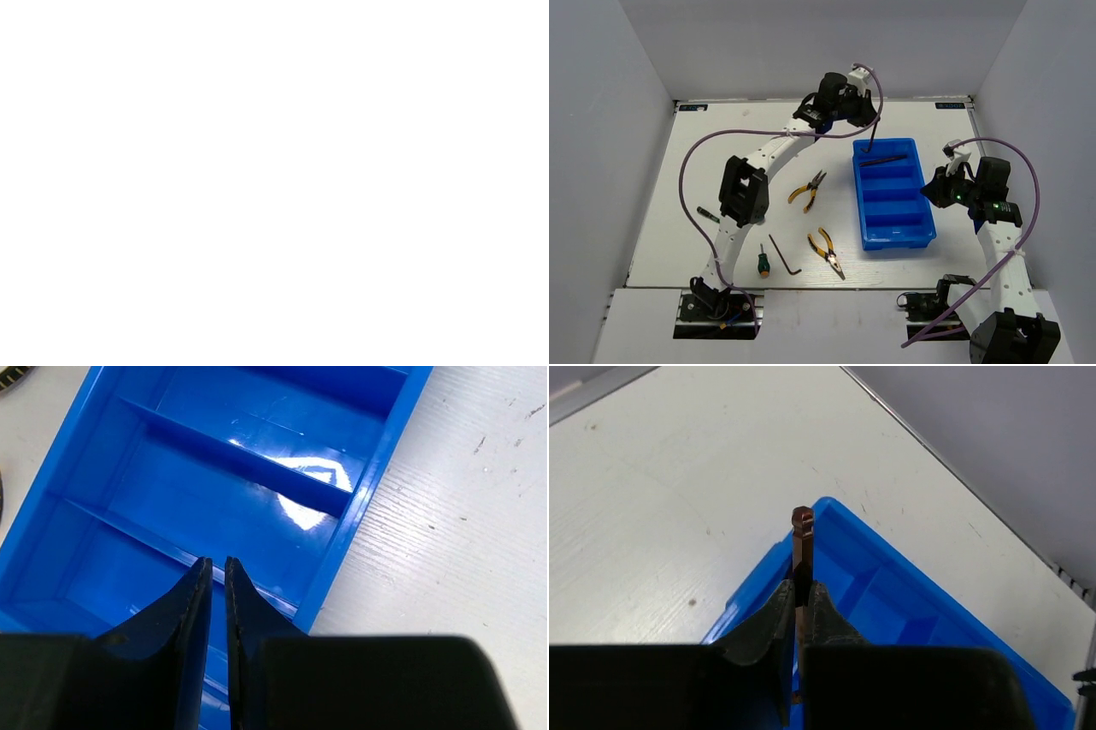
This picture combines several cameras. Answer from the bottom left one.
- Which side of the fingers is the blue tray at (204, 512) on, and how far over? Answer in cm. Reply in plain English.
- To line the gripper up with the blue tray at (204, 512), it needs to move 1.8 cm left.
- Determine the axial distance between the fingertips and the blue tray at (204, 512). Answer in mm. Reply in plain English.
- The remaining forward travel before the fingers are even with the blue tray at (204, 512) is 124 mm.
